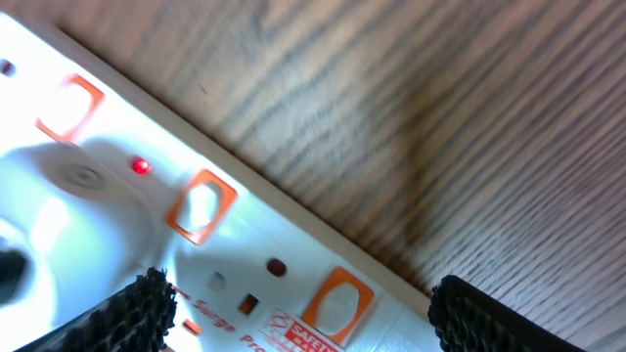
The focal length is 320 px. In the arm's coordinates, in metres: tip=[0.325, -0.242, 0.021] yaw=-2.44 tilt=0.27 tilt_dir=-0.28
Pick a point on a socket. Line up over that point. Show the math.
Socket: at (253, 284)
Going straight down, the gripper lands at: (311, 282)
Gap right in the picture ≈ -0.018 m
Gap up in the picture ≈ -0.002 m
Picture right, in the arm's axes = (cos(yaw), sin(yaw)) = (cos(-2.44), sin(-2.44)) = (-0.764, -0.645)
Picture up, in the arm's axes = (-sin(yaw), cos(yaw)) = (0.645, -0.764)
Move = gap right × picture right + gap up × picture up = -0.018 × (-0.764, -0.645) + (-0.002) × (0.645, -0.764) = (0.012, 0.013) m
Target = tip + move = (0.325, -0.242) + (0.012, 0.013) = (0.337, -0.229) m
Distance to move = √(0.012² + 0.013²) = 0.018 m
Lined up already (within 0.02 m)? 0.018 < 0.02, so yes
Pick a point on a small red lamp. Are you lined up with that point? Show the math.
Small red lamp: at (142, 167)
Going straight down, the gripper lands at: (311, 282)
Gap right in the picture ≈ -0.055 m
Gap up in the picture ≈ 0.035 m
Picture right, in the arm's axes = (cos(yaw), sin(yaw)) = (cos(-2.44), sin(-2.44)) = (-0.764, -0.645)
Picture up, in the arm's axes = (-sin(yaw), cos(yaw)) = (0.645, -0.764)
Move = gap right × picture right + gap up × picture up = -0.055 × (-0.764, -0.645) + 0.035 × (0.645, -0.764) = (0.065, 0.009) m
Target = tip + move = (0.325, -0.242) + (0.065, 0.009) = (0.390, -0.233) m
Distance to move = √(0.065² + 0.009²) = 0.066 m
Lined up (within 0.02 m)? 0.066 ≥ 0.02, so no
